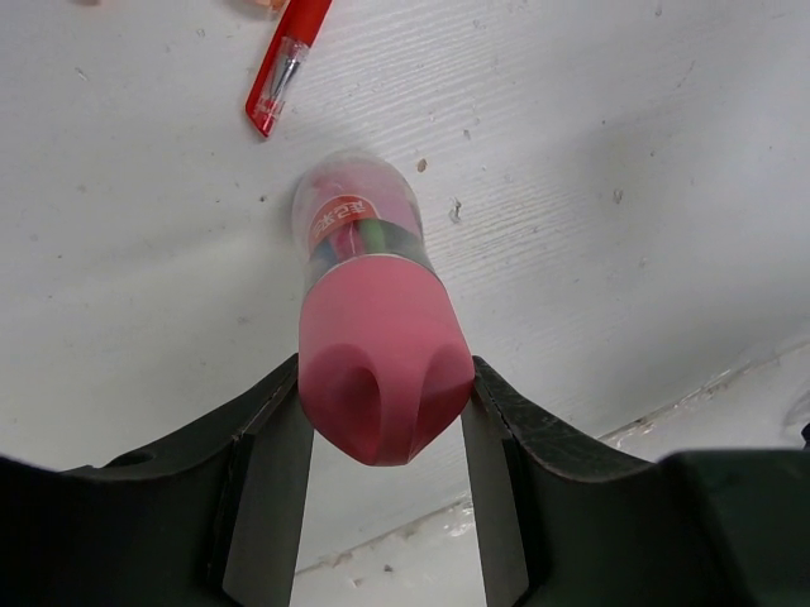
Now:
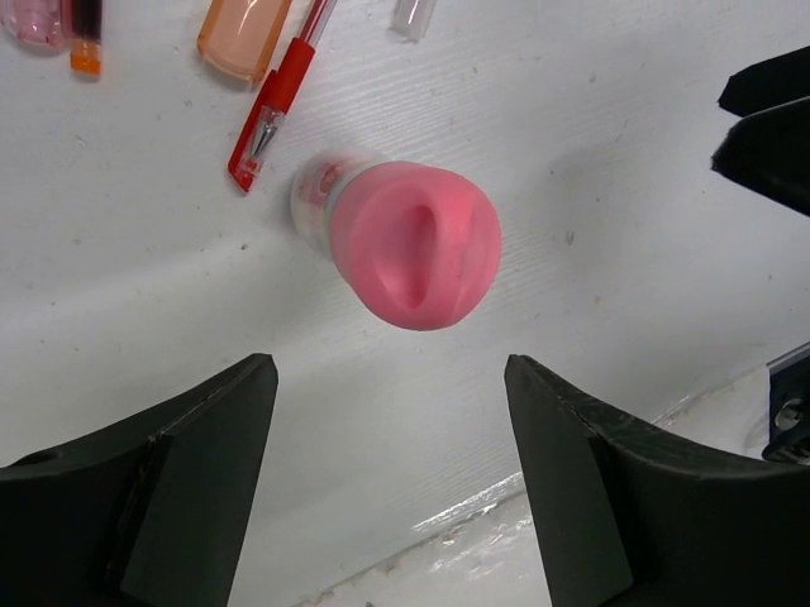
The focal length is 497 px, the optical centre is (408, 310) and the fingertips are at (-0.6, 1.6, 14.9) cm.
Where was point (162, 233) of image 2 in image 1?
[174, 181]
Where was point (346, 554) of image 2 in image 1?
[365, 519]
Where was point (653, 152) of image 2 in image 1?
[720, 99]
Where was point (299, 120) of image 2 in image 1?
[325, 55]
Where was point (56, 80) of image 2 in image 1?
[52, 2]
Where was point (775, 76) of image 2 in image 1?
out of view
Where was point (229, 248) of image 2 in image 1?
[247, 199]
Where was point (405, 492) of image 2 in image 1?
[428, 460]
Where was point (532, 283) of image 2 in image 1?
[572, 246]
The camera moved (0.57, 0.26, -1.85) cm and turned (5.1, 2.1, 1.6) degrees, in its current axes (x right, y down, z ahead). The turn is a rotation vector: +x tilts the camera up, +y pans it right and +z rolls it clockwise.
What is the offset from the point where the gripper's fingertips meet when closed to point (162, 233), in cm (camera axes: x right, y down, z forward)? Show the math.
In image 1: (174, 181)
Lens distortion: small
With the camera's turn undone = (174, 181) rotated by (-5.1, -2.1, -1.6) degrees = (153, 232)
Parallax in x = 153 − 162 = -9 px, too small to triangulate
Estimated depth ≈ 21.2 cm
Right of the camera = (x − centre x) × depth / focal length = (162 − 408) × 21.2 / 497 = -10.5 cm
Down from the camera = (y − centre y) × depth / focal length = (233 − 310) × 21.2 / 497 = -3.3 cm
From the fingertips = (right, down, depth) − fingertips = (-10.5, -3.3, 21.2) − (-0.6, 1.6, 14.9) = (-9.9, -4.9, 6.3) cm
Between the fingers? no
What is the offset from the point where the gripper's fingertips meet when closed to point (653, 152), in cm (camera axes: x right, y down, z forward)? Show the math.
In image 1: (720, 99)
Lens distortion: small
With the camera's turn undone = (720, 99) rotated by (-5.1, -2.1, -1.6) degrees = (680, 145)
Parallax in x = 680 − 653 = 27 px
Pixels from centre = 680 − 408 = 272 px
Depth = (focal length × move right − pixels from centre × move ahead) / parallax = (497 × 0.57 − 272 × (-1.85)) / 27 = (283.29 − (-503.2)) / 27 = 786.49 / 27 = 29.1 cm
Right of the camera ≈ 14.5 cm
Down from the camera ≈ -9.4 cm
From the fingertips = (right, down, depth) − fingertips = (14.5, -9.4, 29.1) − (-0.6, 1.6, 14.9) = (15.1, -11.0, 14.2) cm
Between the fingers? no
